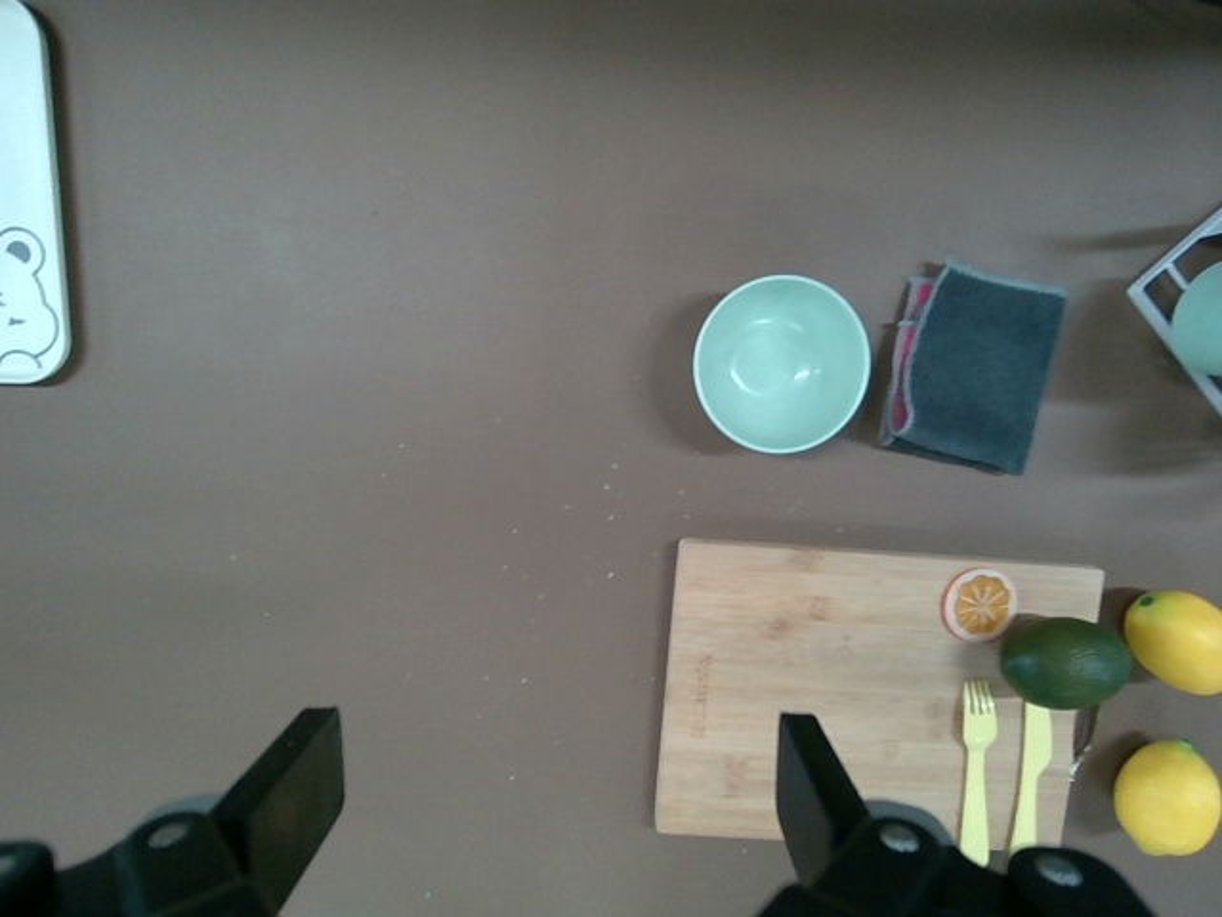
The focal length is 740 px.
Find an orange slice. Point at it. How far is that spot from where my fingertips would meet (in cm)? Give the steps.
Where the fingertips would meet: at (566, 730), depth ≈ 16.4 cm
Orange slice: at (982, 597), depth ≈ 55.7 cm
Forward = object depth − fingertip depth = 55.7 − 16.4 = 39.3 cm
Right of the fingertips ≈ 28.9 cm
Down from the fingertips ≈ 4.3 cm
Total distance = √(forward² + right² + down²) = √(39.3² + 28.9² + 4.3²) = 49.0 cm
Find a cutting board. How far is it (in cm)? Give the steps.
Pixel: (833, 635)
Edges: (872, 798), (887, 554)
Size in pixels = √((887 − 872)² + (798 − 554)²) = 244 px
Real size ≈ 19.7 cm
Depth = focal length × real size / size in pixels = 740 × 19.7 / 244 = 59.7 cm
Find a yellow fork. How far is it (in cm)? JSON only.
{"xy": [978, 698], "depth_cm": 56.4}
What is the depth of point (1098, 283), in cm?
54.9
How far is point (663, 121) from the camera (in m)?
0.53
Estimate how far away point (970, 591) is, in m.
0.56
